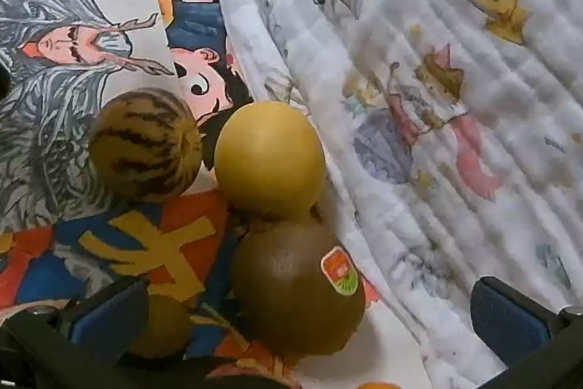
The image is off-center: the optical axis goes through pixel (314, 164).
How is the kiwi positioned relative to the camera? Give its x, y, z in cm, where the axes are x right, y down, z forward.
Answer:
-0.5, 5.3, 20.8
